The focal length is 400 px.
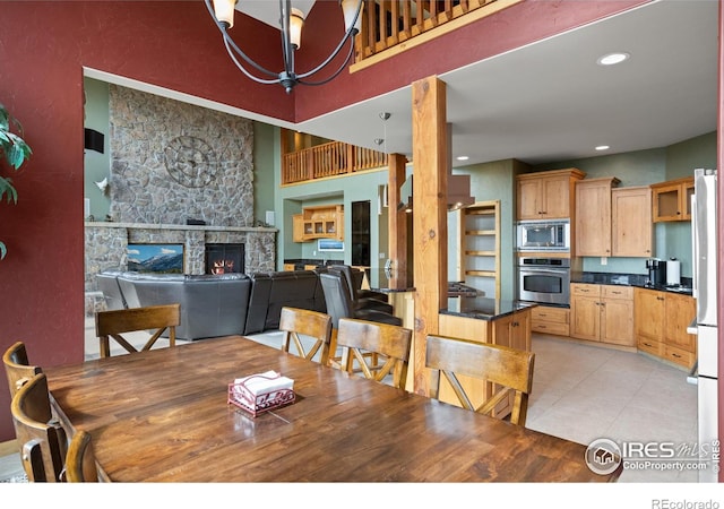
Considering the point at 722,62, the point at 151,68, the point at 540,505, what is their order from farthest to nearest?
the point at 151,68, the point at 722,62, the point at 540,505

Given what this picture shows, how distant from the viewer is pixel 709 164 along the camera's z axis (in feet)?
14.1

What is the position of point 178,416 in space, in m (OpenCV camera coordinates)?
(-0.60, 0.53, 1.30)

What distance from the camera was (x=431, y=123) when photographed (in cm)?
285

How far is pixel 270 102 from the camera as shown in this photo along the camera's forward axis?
12.5 ft

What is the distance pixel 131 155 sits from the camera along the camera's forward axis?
27.5ft

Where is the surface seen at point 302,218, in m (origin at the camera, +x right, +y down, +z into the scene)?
(-1.53, -0.92, 10.24)

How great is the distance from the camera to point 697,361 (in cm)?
213

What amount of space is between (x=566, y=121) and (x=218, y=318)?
4.60 metres

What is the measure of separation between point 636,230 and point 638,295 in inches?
34.6

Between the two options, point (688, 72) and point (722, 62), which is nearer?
point (722, 62)

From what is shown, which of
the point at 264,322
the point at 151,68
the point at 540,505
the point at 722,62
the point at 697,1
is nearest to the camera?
the point at 540,505

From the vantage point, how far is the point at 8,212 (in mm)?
2441

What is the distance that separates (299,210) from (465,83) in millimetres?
7982

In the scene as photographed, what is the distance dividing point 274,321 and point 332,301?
234cm

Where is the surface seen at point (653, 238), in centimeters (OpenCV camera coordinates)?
(368, -21, 502)

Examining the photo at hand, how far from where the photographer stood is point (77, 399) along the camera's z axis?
4.70 feet

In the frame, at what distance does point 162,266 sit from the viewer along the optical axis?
28.5 ft

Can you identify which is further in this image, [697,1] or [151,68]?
[151,68]

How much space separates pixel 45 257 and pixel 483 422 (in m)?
2.83

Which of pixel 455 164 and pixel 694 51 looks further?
pixel 455 164

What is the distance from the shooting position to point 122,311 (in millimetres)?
2232

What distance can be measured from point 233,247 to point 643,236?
8155mm
